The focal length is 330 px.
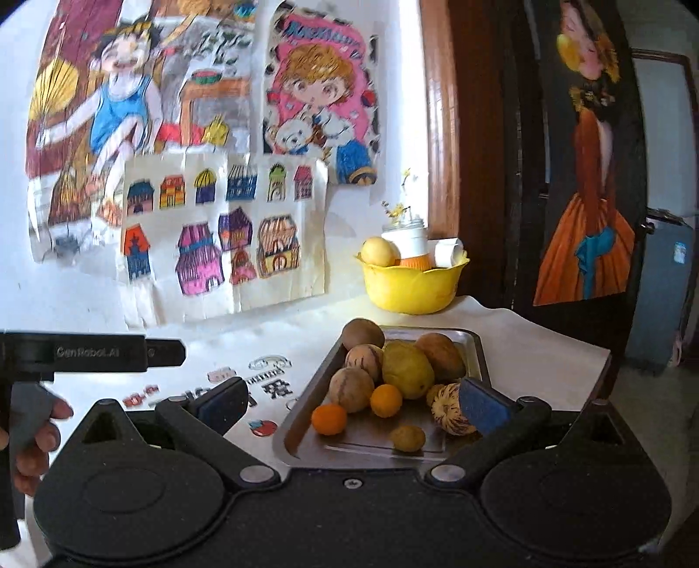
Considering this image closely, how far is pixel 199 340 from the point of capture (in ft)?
1.58

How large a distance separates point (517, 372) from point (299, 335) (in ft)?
1.08

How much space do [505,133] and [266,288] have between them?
66.3cm

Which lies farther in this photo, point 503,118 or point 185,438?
point 503,118

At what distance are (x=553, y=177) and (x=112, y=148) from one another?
3.220 feet

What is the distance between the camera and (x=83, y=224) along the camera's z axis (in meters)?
0.34

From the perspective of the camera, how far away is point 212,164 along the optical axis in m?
0.43

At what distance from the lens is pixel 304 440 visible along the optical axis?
11.25 inches

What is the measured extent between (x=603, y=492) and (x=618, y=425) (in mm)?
33

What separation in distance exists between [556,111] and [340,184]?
675 millimetres

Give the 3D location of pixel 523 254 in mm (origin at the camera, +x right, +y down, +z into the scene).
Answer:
(446, -123, 771)

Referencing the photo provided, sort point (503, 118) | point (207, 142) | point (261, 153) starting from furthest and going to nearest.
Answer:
point (503, 118), point (261, 153), point (207, 142)

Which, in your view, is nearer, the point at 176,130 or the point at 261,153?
the point at 176,130

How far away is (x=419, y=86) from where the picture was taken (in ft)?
1.92

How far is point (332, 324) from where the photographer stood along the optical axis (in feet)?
1.80

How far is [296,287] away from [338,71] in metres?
0.43

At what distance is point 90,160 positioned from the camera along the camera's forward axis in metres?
0.32

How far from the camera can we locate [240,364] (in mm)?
424

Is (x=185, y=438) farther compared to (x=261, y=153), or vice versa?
(x=261, y=153)

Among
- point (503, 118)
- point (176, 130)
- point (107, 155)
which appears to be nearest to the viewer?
point (107, 155)

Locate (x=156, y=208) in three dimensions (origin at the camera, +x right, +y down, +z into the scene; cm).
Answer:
(-28.5, -13.5, 39.8)

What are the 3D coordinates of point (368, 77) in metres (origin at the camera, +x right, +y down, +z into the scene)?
(0.033, -0.463, 0.562)

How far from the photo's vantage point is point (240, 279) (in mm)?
509
